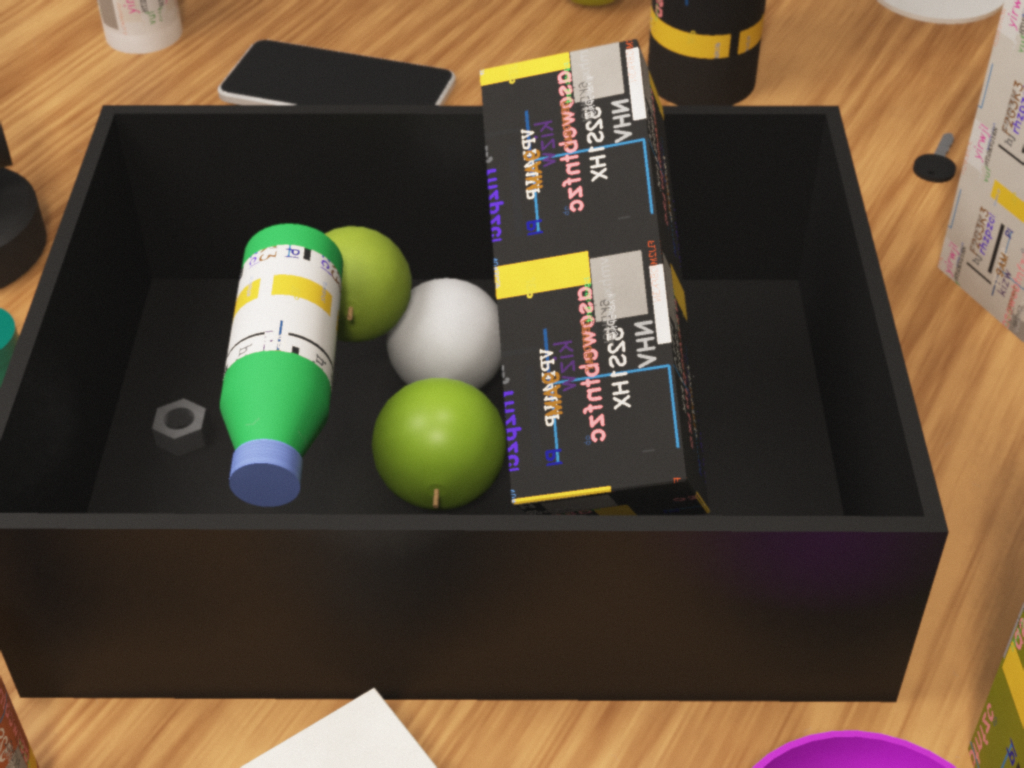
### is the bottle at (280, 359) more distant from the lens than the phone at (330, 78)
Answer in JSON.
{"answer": false}

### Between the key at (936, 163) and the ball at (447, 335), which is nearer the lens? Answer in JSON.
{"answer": "ball"}

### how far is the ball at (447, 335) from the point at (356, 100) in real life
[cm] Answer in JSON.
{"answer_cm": 30.4}

